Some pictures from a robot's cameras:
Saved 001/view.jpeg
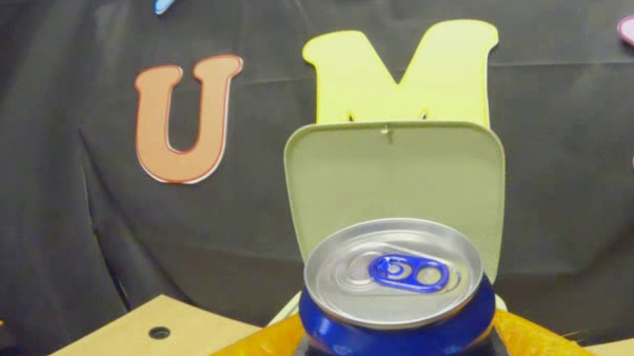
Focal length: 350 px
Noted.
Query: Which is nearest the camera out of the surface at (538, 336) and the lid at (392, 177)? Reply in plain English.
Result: the surface at (538, 336)
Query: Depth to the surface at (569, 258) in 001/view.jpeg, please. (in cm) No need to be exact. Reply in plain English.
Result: Approximately 41 centimetres.
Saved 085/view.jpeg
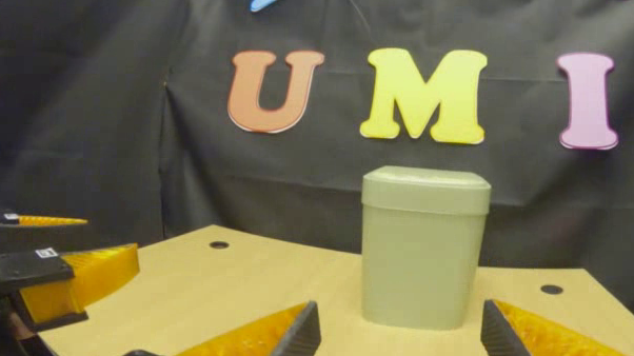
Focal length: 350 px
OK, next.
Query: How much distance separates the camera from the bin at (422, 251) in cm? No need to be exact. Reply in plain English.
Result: I'd say 49 centimetres.
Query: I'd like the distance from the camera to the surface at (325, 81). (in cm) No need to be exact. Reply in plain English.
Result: 100 centimetres, roughly.
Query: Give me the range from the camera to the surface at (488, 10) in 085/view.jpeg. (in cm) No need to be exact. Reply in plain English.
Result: Its depth is about 79 centimetres.
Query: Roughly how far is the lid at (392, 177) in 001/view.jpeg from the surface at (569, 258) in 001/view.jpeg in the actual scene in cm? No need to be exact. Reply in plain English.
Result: About 38 centimetres apart.
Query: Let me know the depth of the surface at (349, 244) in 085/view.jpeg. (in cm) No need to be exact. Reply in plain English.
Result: The surface at (349, 244) in 085/view.jpeg sits about 98 centimetres away.
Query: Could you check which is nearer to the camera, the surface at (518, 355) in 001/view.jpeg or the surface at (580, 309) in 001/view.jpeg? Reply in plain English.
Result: The surface at (518, 355) in 001/view.jpeg is closest.
